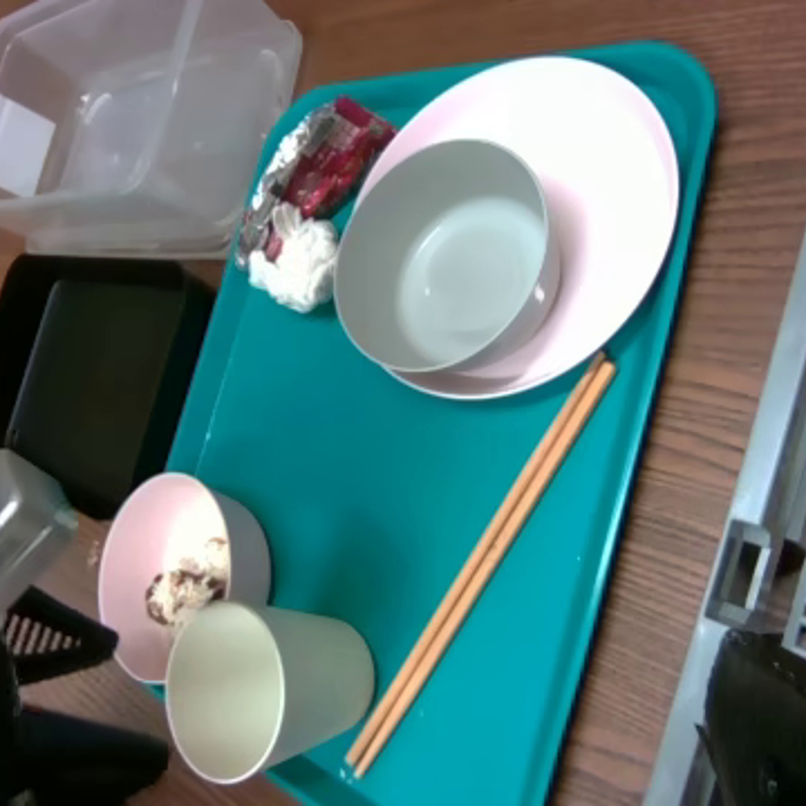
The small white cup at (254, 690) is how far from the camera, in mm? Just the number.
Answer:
345
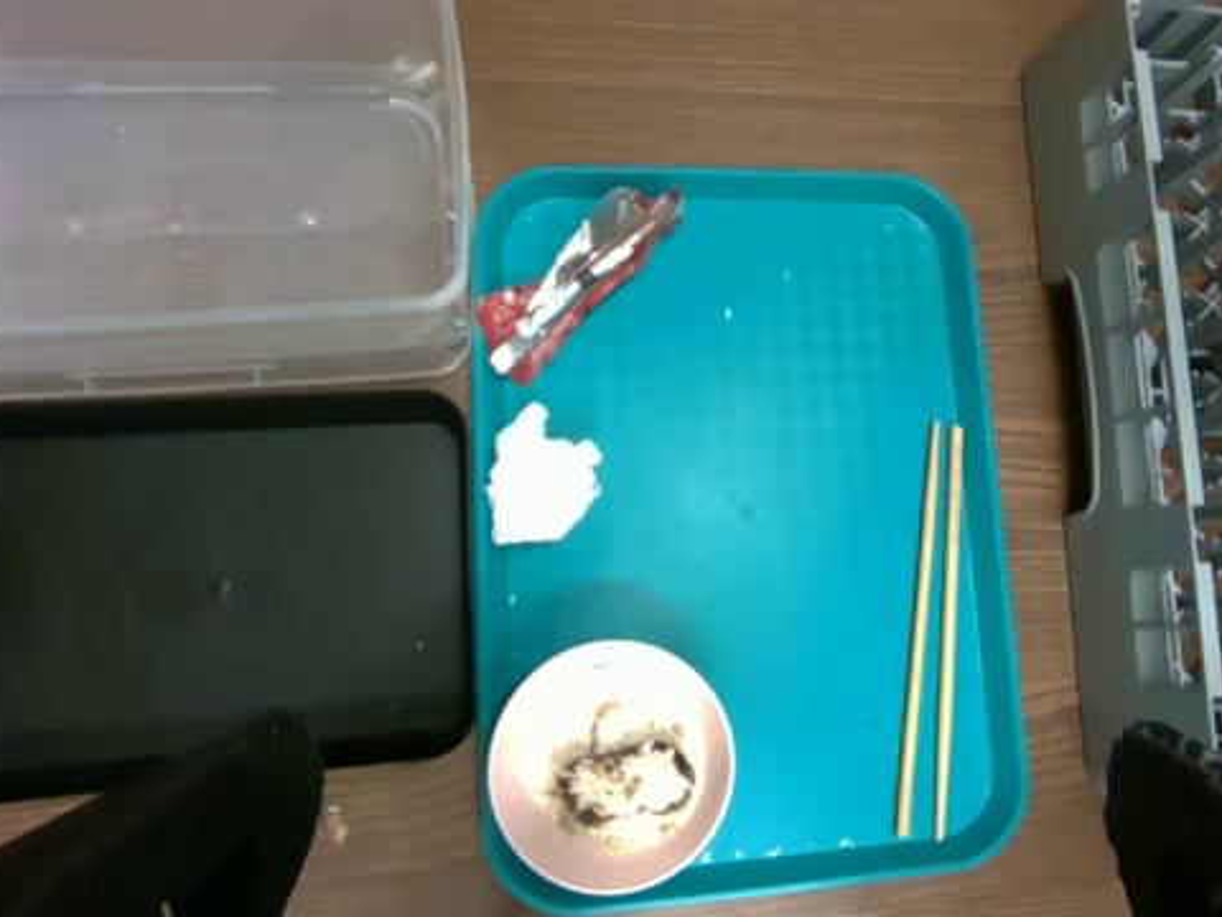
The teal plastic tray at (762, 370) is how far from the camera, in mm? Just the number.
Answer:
498
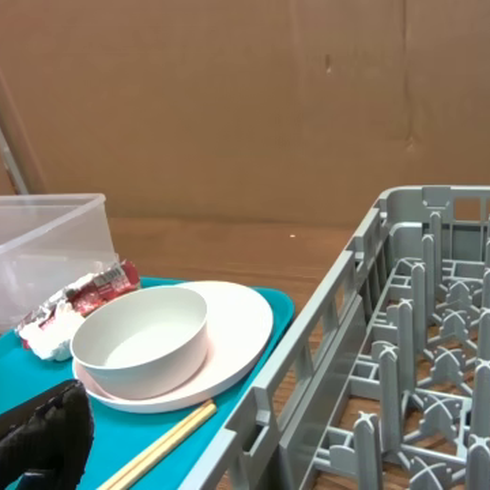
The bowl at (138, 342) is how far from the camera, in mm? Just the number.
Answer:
432
